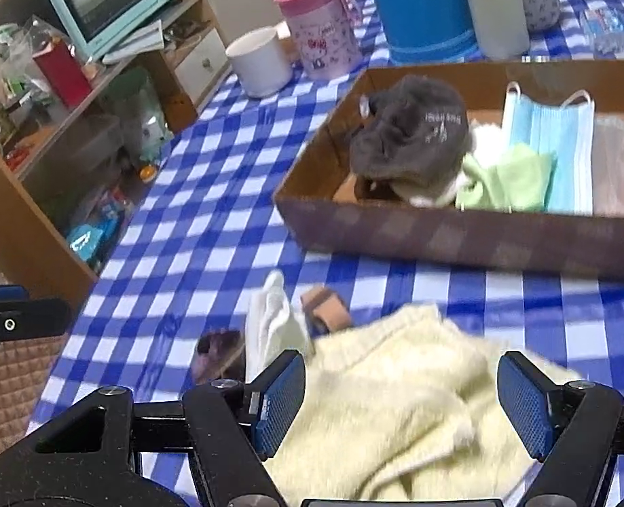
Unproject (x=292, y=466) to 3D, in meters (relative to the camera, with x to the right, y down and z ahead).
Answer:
(-0.014, 0.123, 0.278)

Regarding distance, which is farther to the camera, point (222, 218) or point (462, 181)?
point (222, 218)

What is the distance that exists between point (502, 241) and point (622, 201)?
0.10 m

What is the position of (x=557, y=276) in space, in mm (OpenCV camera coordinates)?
(177, 18, 337)

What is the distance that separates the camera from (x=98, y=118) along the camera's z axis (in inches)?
51.57

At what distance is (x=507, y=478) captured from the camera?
0.842 feet

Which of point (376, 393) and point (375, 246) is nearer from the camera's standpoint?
point (376, 393)

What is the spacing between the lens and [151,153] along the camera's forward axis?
1.37 metres

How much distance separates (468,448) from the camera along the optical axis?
0.27m

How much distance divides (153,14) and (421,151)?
4.158 feet

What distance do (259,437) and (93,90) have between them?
3.753 feet

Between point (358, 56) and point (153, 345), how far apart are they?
483 millimetres

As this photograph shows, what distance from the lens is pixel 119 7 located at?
1225 millimetres

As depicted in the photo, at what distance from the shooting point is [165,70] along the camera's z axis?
1280 mm

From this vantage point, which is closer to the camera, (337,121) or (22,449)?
(22,449)

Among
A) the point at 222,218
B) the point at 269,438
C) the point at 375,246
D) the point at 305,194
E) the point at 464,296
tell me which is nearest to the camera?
the point at 269,438

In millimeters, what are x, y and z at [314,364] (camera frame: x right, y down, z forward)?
(0, 74, 336)

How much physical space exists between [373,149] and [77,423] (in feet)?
1.21

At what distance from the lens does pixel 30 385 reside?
1005mm

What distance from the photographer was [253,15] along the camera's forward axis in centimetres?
143.3

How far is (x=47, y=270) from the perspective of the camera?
996mm

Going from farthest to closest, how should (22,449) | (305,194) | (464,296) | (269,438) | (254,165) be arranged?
(254,165) → (305,194) → (464,296) → (269,438) → (22,449)

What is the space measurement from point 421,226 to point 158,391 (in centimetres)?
26.1
